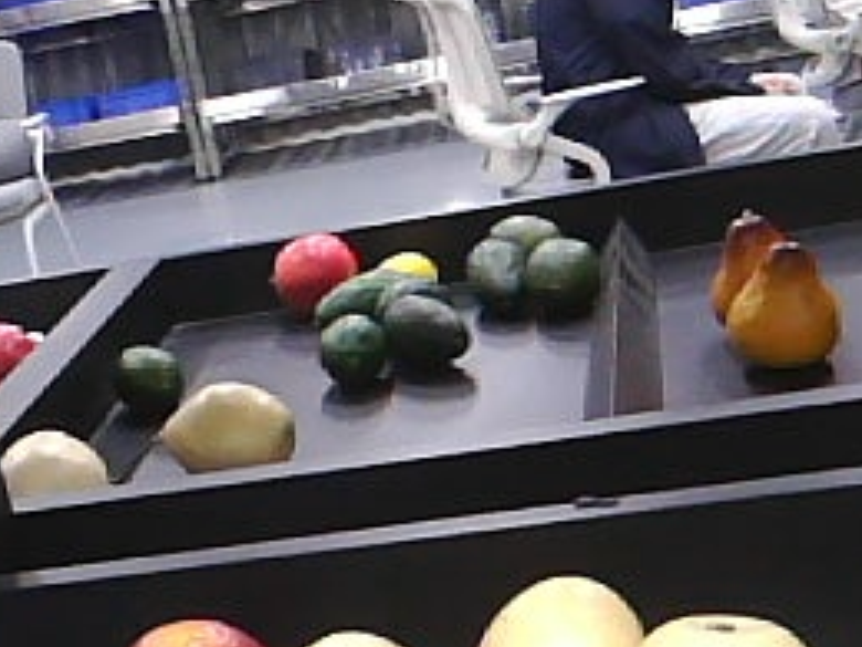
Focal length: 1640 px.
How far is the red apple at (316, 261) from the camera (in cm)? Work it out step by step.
Real size ≈ 8.1 cm
Opposite edges: (279, 299), (340, 238)
Apparent size = √((340 - 279)² + (299 - 238)²) = 86 px
Depth = focal length × real size / apparent size = 1640 × 8.1 / 86 = 154.5 cm
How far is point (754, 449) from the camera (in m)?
0.880
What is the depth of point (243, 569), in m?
0.828
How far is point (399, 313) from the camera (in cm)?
130.9
